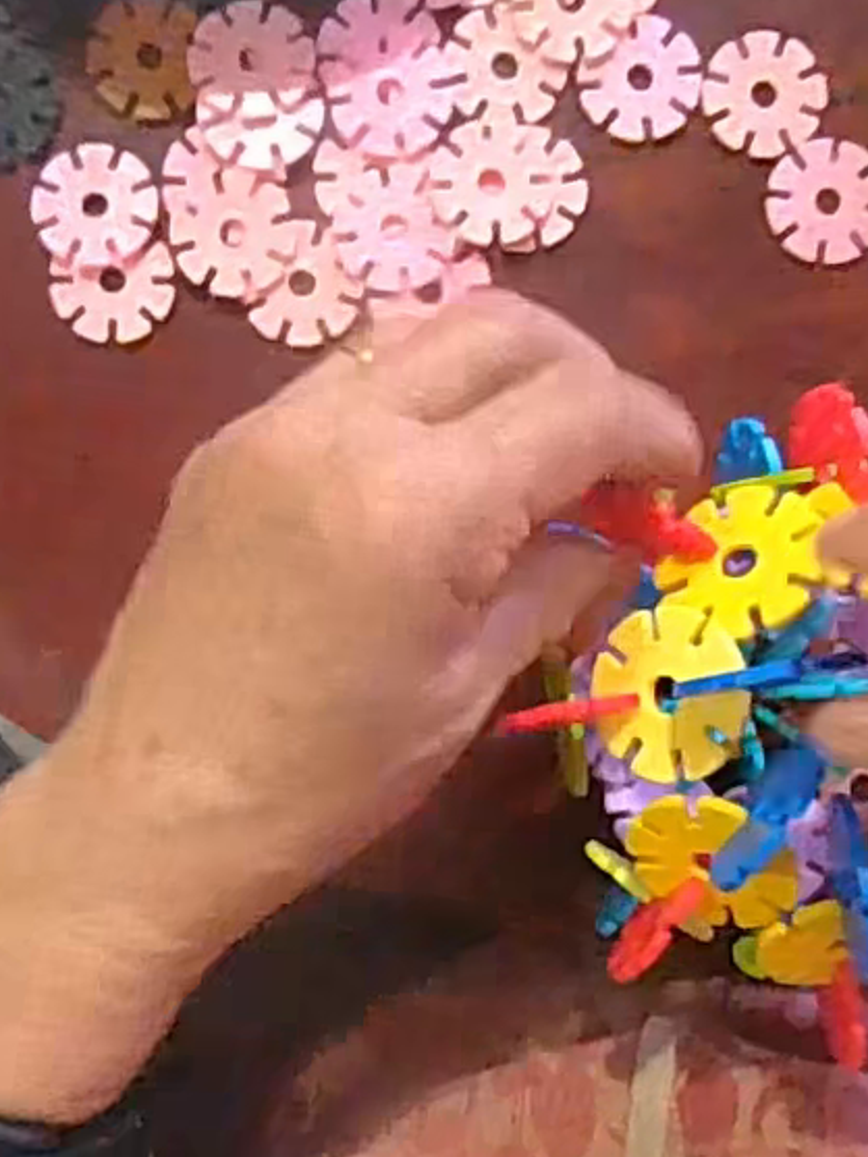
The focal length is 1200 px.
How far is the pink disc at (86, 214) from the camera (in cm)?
31.0
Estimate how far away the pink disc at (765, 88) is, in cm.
31.5
